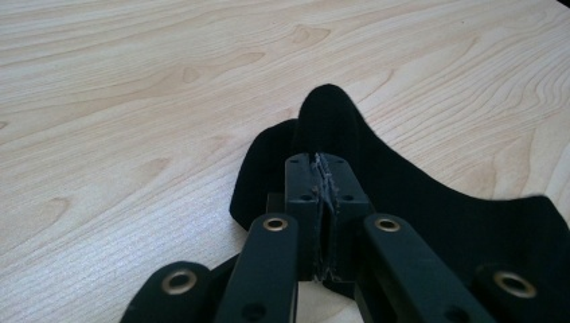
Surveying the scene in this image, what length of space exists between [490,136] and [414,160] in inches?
2.69

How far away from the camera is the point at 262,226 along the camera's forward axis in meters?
0.071

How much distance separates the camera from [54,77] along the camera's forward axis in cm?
18.4

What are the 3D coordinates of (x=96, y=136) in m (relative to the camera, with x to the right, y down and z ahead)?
(-0.108, -0.014, 0.165)

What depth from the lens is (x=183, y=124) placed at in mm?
178

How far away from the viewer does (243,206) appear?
146 mm

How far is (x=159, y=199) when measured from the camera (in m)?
0.151

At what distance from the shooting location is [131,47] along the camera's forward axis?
0.207 metres

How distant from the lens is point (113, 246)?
0.136 metres

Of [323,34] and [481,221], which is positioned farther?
[323,34]

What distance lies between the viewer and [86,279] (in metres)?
0.128

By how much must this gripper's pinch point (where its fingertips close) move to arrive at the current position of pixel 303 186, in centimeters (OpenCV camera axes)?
(-0.4, 0.0, -2.6)

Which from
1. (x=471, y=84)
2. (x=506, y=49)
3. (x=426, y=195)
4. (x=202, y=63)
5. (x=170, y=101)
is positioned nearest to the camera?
(x=426, y=195)

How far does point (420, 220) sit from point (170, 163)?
0.140 meters

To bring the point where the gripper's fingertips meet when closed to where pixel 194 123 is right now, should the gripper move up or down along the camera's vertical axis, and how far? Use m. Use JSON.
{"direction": "up", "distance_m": 0.031}

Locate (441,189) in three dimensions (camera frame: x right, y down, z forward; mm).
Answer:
(92, 16, 171)

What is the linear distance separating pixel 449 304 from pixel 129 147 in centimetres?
16.7

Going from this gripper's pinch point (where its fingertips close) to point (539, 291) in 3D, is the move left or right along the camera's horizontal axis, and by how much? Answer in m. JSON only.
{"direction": "right", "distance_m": 0.037}

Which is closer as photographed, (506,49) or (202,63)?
(202,63)

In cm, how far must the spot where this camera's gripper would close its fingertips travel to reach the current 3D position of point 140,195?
9.3

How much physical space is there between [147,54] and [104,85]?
0.125ft

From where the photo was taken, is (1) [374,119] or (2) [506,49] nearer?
(1) [374,119]

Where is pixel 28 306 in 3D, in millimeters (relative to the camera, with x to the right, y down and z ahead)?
(-106, 60, 120)

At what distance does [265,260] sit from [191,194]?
0.345 ft

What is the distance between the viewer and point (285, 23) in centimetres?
24.6

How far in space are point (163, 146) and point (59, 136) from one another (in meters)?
0.057

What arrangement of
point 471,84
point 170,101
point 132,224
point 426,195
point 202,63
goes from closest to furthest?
1. point 132,224
2. point 426,195
3. point 170,101
4. point 202,63
5. point 471,84
